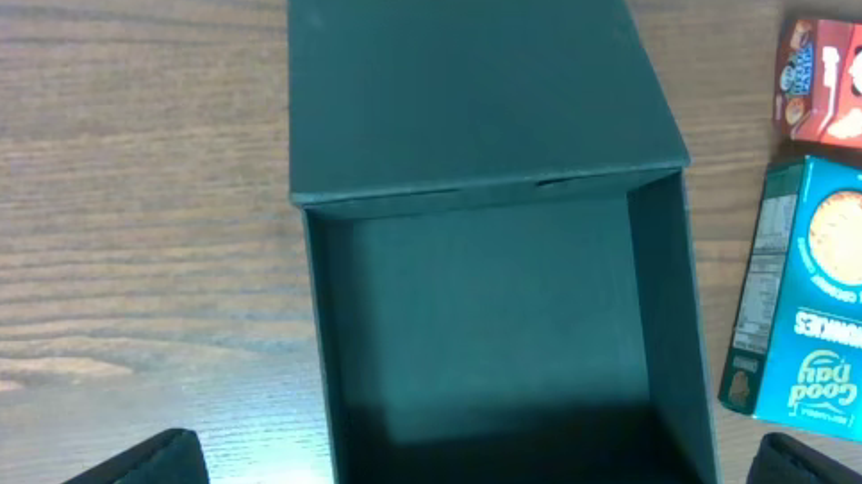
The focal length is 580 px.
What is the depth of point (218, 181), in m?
0.349
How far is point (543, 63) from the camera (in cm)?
32.4
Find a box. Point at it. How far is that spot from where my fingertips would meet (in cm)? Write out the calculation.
Where the fingertips would meet: pixel (465, 462), depth ≈ 9.5 cm
Box: pixel (807, 356), depth ≈ 34.3 cm
Forward = object depth − fingertip depth = 34.3 − 9.5 = 24.8 cm
Right of the fingertips ≈ 20.1 cm
Down from the fingertips ≈ 2.5 cm
Straight-line distance = √(forward² + right² + down²) = √(24.8² + 20.1² + 2.5²) = 32.0 cm
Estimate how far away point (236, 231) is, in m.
0.349
